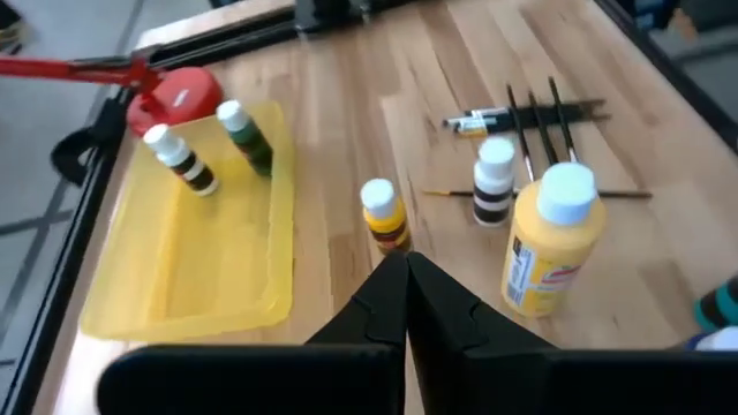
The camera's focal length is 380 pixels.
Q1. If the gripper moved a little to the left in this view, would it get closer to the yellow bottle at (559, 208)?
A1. No

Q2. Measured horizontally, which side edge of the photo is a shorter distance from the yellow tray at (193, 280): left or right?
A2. Left

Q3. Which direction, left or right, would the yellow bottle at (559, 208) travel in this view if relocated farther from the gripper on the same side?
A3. Right

